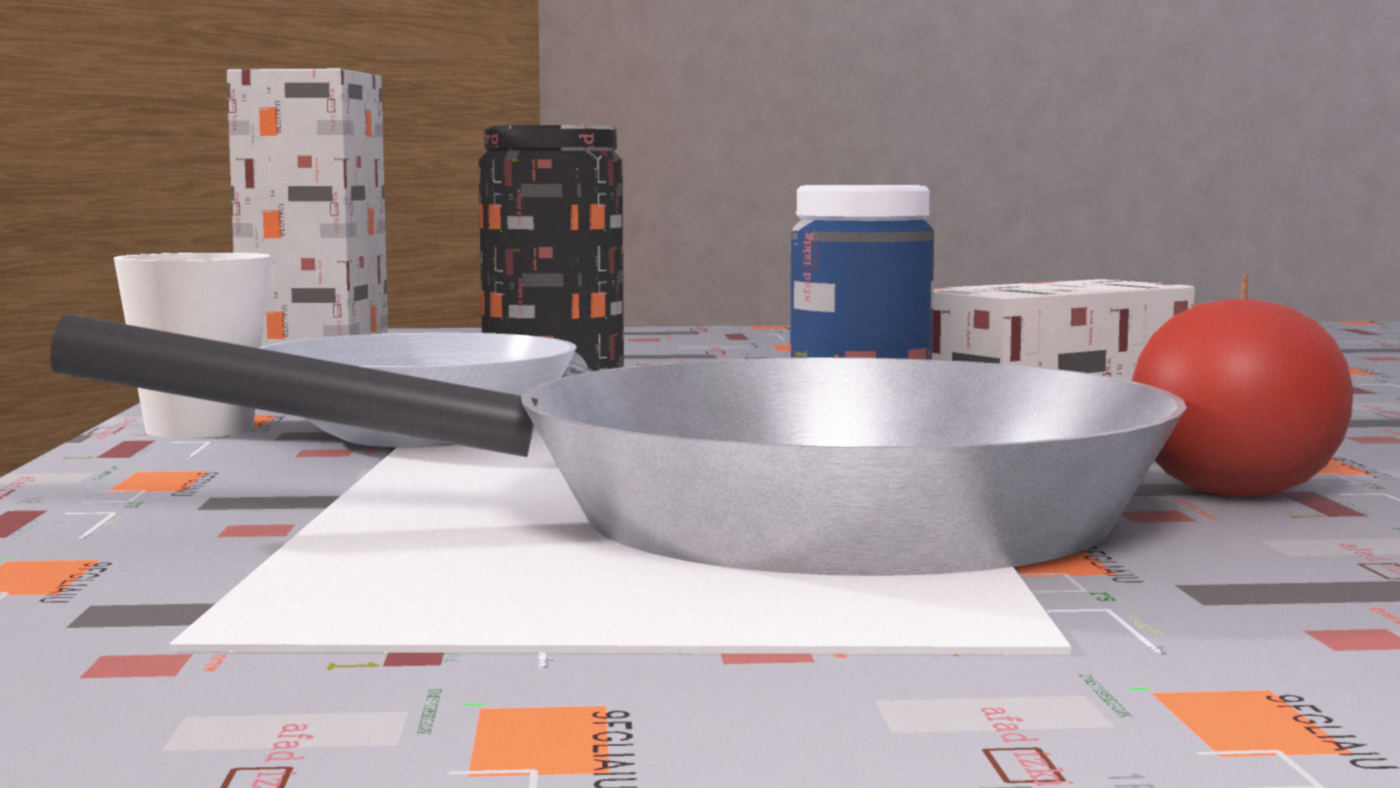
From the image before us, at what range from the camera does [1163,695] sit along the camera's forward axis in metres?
0.416

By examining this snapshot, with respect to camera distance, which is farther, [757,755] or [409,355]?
[409,355]

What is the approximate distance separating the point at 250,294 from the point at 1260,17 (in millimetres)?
3137

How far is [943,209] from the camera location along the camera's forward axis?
4.065 meters

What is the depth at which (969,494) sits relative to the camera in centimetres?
51.4

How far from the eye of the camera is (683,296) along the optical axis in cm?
462.4

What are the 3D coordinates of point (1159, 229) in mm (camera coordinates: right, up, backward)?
(1019, 365, -3716)

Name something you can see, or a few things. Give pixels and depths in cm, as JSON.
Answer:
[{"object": "box", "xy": [311, 197], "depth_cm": 92.3}, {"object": "jar", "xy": [862, 273], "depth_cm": 74.2}]

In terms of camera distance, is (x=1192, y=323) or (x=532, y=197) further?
(x=532, y=197)

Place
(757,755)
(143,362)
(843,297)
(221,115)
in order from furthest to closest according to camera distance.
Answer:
(221,115)
(843,297)
(143,362)
(757,755)

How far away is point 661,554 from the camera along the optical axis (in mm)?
556

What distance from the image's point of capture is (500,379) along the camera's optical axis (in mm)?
747

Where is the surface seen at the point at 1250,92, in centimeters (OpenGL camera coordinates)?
(116.7, 63.9, -355.4)

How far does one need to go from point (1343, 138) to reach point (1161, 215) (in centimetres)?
42.3

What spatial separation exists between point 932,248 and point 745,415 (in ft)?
0.403

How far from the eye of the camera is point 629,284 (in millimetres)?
4748

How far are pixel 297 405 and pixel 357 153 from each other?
37.0 cm

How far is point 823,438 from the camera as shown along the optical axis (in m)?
0.719
